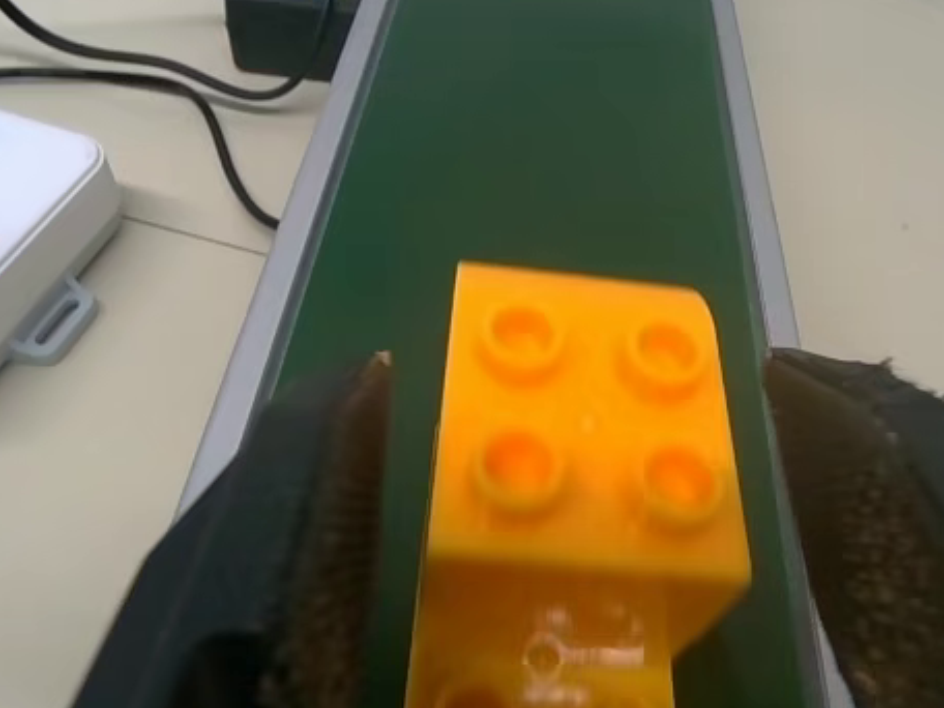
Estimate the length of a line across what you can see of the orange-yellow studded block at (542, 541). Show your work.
Physical size ≈ 3.3 cm
Opposite edges: (425, 527), (749, 566)
Size in the image = √((749 - 425)² + (566 - 527)²) = 326 px
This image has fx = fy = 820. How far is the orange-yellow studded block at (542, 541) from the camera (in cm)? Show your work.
Distance from the camera = focal length × physical size / size in the image = 820 × 3.3 / 326 = 8.3 cm
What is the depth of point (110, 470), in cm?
18.8
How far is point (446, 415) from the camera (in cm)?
9.3
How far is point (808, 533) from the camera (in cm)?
9.8
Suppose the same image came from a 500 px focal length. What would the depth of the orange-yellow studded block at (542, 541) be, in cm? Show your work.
Distance from the camera = focal length × physical size / size in the image = 500 × 3.3 / 326 = 5.1 cm
